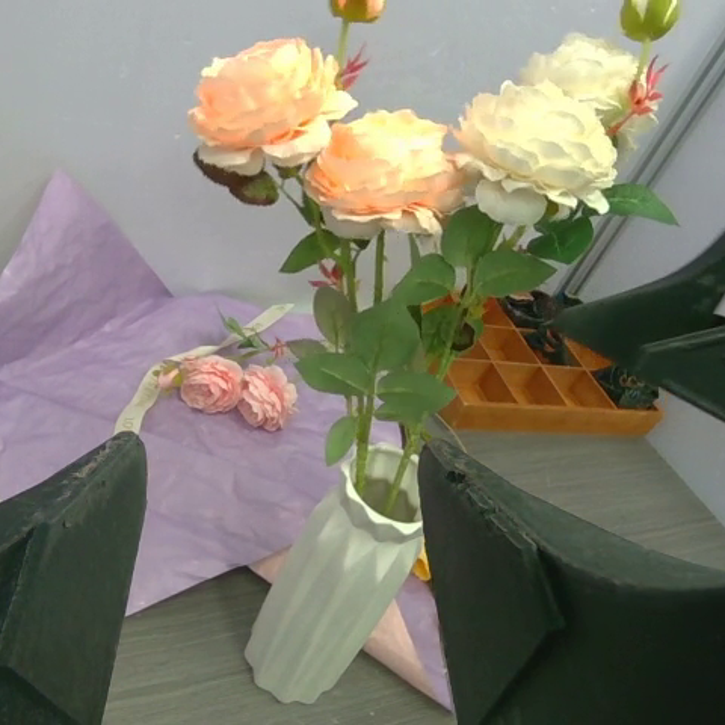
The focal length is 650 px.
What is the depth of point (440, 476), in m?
0.123
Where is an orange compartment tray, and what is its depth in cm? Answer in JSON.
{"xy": [523, 393], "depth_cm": 93.5}
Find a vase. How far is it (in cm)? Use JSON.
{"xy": [354, 552], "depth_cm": 40.7}
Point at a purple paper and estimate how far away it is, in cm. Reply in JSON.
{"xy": [83, 320], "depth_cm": 76.5}
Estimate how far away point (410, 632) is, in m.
0.601
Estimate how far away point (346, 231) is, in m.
0.296
